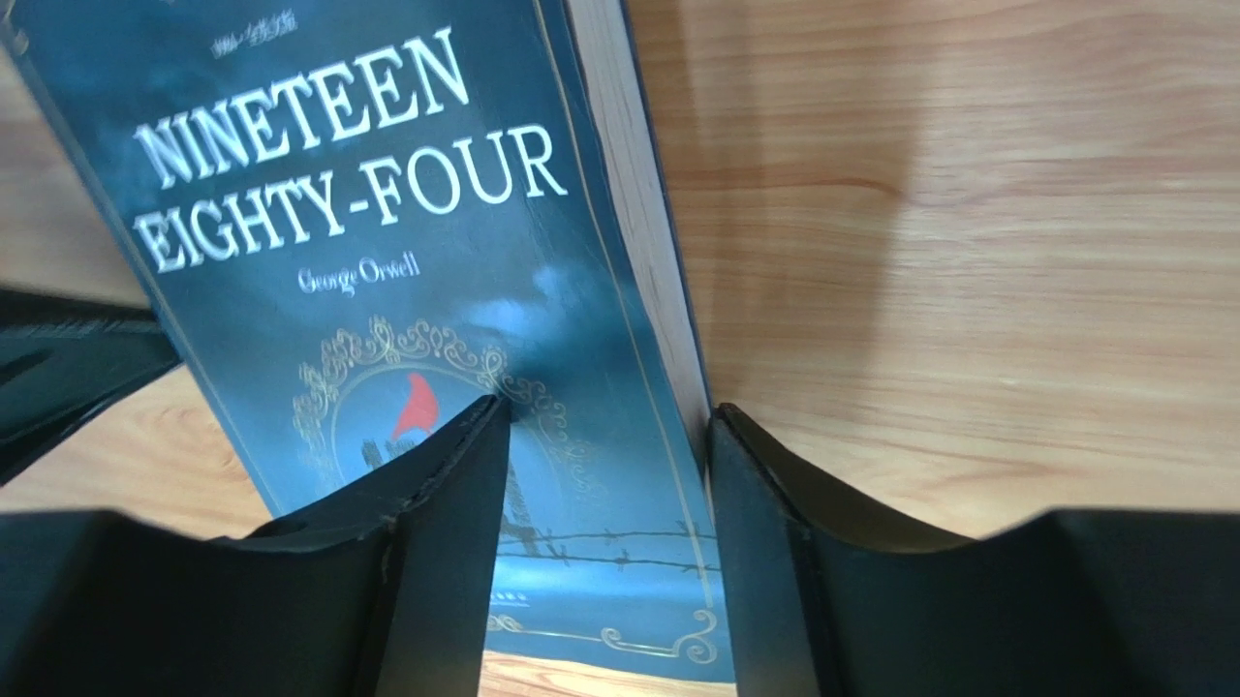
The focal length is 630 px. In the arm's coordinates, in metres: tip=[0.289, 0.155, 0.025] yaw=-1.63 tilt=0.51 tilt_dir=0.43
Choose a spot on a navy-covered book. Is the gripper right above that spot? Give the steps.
Navy-covered book: at (337, 158)
Going straight down, the gripper lands at: (609, 417)
Gap right in the image ~ -0.056 m
Gap up in the image ~ 0.060 m
Image right, in the arm's axes = (cos(yaw), sin(yaw)) = (cos(-1.63), sin(-1.63)) = (-0.059, -0.998)
Image up, in the arm's axes = (-sin(yaw), cos(yaw)) = (0.998, -0.059)
Move = gap right * image right + gap up * image up = -0.056 * (-0.059, -0.998) + 0.060 * (0.998, -0.059) = (0.063, 0.052) m
Target = tip + move = (0.289, 0.155) + (0.063, 0.052) = (0.352, 0.207) m
Distance to move = sqrt(0.063**2 + 0.052**2) = 0.082 m
Lined up (within 0.02 m)? 0.082 >= 0.02, so no
